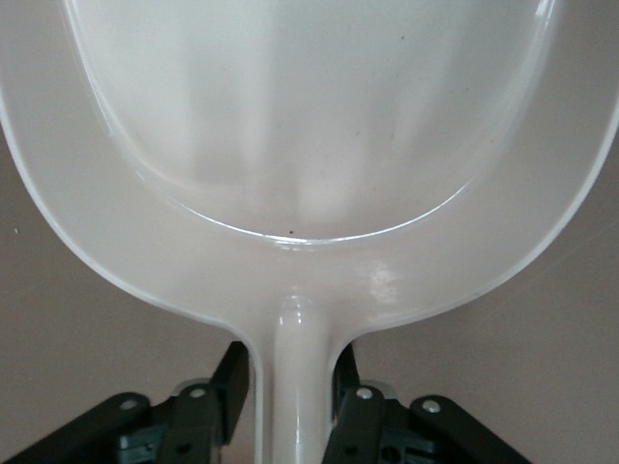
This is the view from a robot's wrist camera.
Measured from the camera, the spot at (369, 96) is 162 mm away.
A straight line from the beige dustpan at (310, 126) to the brown bench at (38, 330) would be 196 mm long.
The straight-line distance between the spot at (513, 364) and the spot at (600, 161) is 125 mm.
The brown bench at (38, 330) has a depth from the camera of 216 mm.
The distance of the spot at (369, 96) from the spot at (510, 37) is about 61 mm.
Comparing the beige dustpan at (310, 126) with the spot at (328, 333), the nearer to the camera is the spot at (328, 333).
